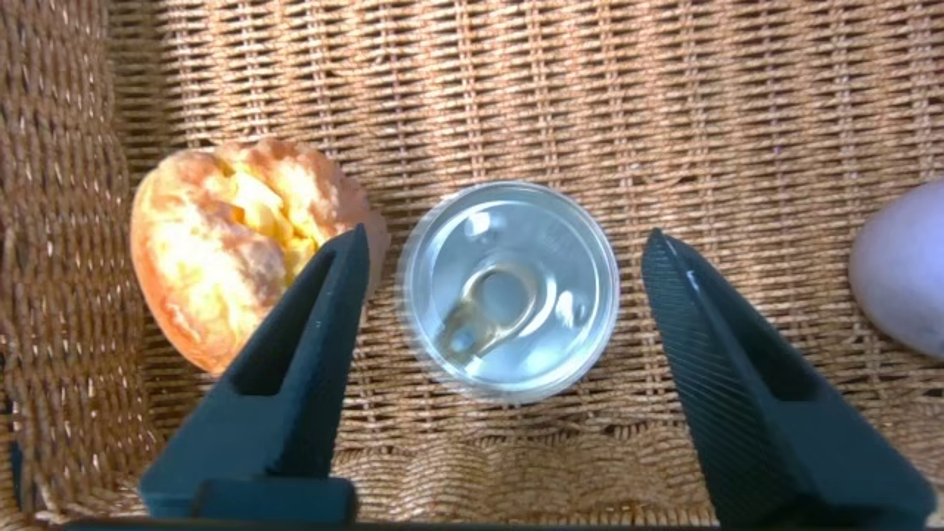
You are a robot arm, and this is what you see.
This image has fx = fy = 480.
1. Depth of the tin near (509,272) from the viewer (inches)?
6
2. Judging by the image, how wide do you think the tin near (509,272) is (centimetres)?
7
